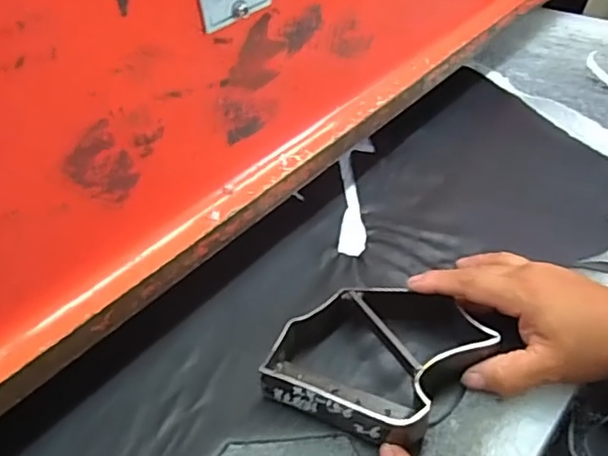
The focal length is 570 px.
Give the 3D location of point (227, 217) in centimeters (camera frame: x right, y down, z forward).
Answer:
(-5.7, -0.8, 43.3)

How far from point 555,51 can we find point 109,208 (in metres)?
0.61

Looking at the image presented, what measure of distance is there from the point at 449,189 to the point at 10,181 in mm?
368

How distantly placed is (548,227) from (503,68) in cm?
28.9

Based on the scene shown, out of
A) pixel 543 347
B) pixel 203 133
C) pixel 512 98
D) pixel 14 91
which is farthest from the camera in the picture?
pixel 512 98

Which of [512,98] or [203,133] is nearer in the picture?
[203,133]

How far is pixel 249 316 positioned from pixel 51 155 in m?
0.19

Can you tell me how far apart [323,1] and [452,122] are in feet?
0.78

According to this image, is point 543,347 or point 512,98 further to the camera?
point 512,98

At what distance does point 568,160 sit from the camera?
0.56m

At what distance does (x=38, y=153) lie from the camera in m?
0.33

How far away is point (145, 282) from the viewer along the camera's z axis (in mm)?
398

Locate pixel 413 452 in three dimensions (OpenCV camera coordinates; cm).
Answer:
(6.8, 13.7, 35.5)

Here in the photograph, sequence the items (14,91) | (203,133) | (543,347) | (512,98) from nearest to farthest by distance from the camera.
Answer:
(14,91)
(543,347)
(203,133)
(512,98)

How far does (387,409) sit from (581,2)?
80.8 centimetres

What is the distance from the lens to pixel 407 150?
1.926 ft

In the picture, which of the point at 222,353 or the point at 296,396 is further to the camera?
the point at 222,353

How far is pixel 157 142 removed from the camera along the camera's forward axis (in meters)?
0.38

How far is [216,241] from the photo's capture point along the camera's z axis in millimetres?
433

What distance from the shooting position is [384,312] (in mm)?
426

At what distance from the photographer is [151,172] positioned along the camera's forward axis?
388mm

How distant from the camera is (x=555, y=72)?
0.69 metres

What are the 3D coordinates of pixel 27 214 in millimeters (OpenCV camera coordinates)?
(-159, -8, 335)
